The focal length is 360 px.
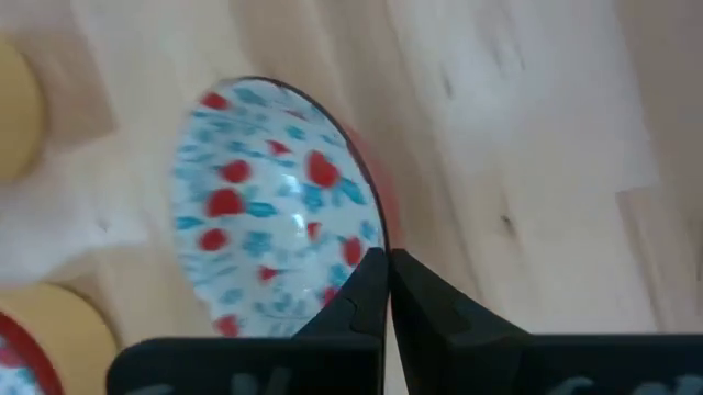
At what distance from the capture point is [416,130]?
179 millimetres

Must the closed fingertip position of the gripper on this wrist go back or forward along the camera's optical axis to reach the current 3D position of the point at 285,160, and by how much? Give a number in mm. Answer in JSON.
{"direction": "forward", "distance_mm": 59}

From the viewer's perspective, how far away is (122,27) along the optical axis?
0.20m

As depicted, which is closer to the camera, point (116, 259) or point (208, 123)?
point (208, 123)

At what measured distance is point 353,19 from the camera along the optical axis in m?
0.18

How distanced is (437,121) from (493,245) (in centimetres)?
6.9

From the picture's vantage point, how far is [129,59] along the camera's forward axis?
198mm

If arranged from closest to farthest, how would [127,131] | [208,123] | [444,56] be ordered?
[208,123] → [444,56] → [127,131]

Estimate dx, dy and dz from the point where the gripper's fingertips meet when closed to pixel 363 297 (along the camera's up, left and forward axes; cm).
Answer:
(-0.2, 0.8, -3.6)

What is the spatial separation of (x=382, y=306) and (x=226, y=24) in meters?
0.18

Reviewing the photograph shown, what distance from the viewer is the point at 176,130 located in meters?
0.20

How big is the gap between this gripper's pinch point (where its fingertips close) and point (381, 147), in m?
0.09

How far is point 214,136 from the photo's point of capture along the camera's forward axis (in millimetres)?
155

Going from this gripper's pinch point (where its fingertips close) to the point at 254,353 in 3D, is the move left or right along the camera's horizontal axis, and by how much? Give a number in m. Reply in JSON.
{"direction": "left", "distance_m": 0.021}

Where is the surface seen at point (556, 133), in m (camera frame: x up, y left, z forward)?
(0.032, -0.097, 0.170)

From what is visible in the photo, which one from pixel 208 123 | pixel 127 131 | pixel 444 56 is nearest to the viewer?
pixel 208 123

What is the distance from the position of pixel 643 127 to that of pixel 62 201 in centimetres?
31.9

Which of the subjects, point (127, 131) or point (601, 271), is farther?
point (127, 131)

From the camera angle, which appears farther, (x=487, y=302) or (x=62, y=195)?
(x=62, y=195)

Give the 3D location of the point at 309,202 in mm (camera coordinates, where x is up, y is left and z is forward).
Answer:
(-1, 21, 172)

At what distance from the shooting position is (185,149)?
6.03 inches

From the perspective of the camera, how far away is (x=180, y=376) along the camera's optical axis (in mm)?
37

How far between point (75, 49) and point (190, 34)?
0.237 feet

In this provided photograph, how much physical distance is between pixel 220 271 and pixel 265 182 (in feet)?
0.15

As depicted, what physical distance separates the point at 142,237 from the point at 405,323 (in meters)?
0.19

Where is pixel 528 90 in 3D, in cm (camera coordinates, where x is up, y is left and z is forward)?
(5.2, -8.4, 16.9)

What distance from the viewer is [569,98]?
0.17 meters
